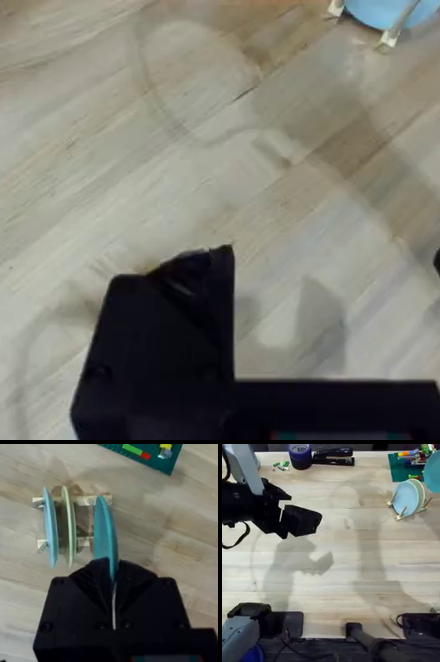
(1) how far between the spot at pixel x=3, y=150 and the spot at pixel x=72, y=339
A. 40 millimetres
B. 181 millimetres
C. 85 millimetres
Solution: B
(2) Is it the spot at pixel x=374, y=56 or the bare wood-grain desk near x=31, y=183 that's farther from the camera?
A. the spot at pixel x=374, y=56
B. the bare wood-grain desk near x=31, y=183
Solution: A
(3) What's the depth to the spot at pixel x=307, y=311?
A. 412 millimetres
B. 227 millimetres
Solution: A
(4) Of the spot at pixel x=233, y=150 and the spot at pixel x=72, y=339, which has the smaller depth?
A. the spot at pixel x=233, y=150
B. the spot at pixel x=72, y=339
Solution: B
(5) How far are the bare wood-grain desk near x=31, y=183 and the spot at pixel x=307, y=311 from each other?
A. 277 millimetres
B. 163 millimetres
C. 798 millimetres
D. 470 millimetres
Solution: A
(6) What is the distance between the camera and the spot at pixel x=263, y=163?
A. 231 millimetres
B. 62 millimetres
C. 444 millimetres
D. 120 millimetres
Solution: C
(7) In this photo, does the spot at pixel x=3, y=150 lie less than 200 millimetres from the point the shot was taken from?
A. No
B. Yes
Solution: A
